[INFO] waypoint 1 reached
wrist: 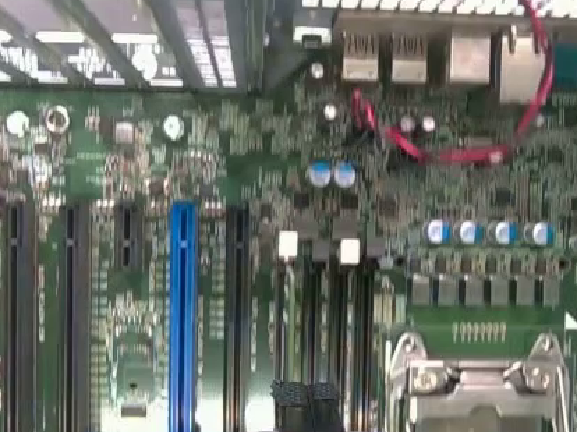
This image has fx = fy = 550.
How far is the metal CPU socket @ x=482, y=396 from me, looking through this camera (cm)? The depth is 21.0 cm.
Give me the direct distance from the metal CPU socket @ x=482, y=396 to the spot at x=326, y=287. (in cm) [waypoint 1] Approximately 7.4 cm.
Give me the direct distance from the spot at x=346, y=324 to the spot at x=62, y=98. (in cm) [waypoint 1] Roughly 13.8 cm in a straight line.
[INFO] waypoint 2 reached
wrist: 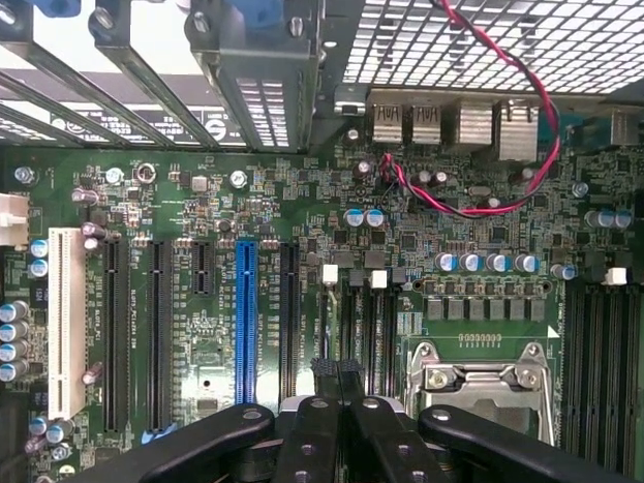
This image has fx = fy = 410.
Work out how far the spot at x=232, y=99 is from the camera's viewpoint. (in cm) 12.0 cm, roughly.
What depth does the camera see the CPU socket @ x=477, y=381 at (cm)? About 19.8 cm.
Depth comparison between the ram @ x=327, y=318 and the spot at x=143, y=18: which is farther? The ram @ x=327, y=318 is farther.
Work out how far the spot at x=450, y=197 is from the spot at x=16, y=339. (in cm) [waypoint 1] approx 17.5 cm
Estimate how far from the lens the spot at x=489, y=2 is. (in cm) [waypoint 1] I'd say 16.9 cm.
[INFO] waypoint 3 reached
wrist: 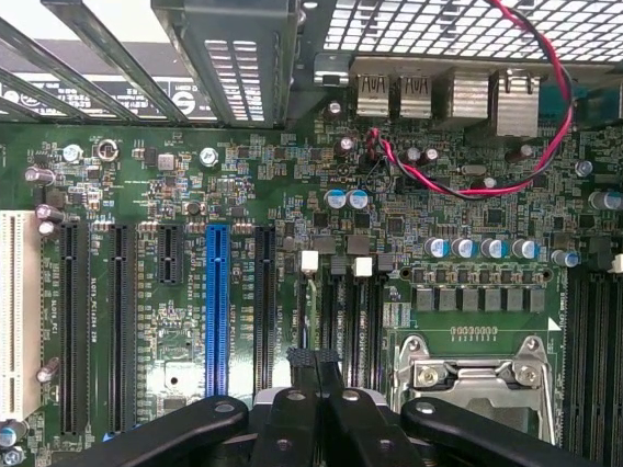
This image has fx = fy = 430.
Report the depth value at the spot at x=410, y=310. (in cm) The spot at x=410, y=310 sits about 19.7 cm away.
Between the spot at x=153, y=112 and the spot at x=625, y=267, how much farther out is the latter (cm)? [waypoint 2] Roughly 6.8 cm.
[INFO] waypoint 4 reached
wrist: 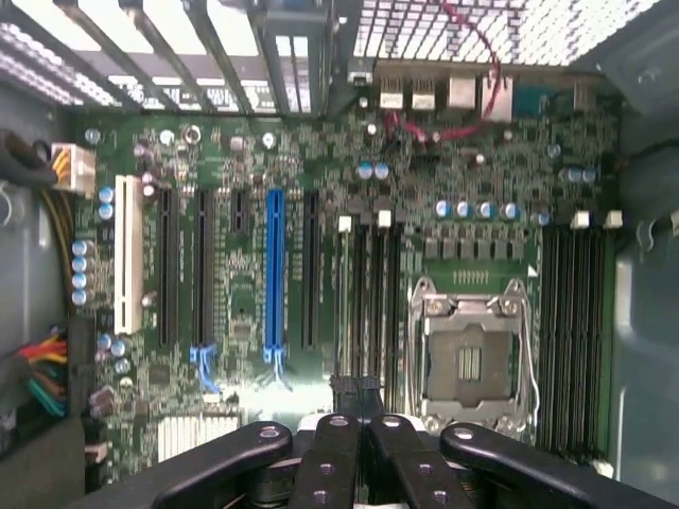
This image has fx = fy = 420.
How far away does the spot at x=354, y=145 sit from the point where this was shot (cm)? Close to 24.5 cm.
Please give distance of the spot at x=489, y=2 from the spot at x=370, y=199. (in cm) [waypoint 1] About 8.1 cm.
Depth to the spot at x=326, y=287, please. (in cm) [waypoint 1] Maybe 21.1 cm.
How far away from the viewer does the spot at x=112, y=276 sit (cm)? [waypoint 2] Roughly 18.8 cm.
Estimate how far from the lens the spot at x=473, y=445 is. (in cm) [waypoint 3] Depth: 8.9 cm.
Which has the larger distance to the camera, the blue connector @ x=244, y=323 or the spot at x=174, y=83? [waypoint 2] The blue connector @ x=244, y=323, I'd say.
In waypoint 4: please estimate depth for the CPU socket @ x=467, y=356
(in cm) About 24.8 cm.
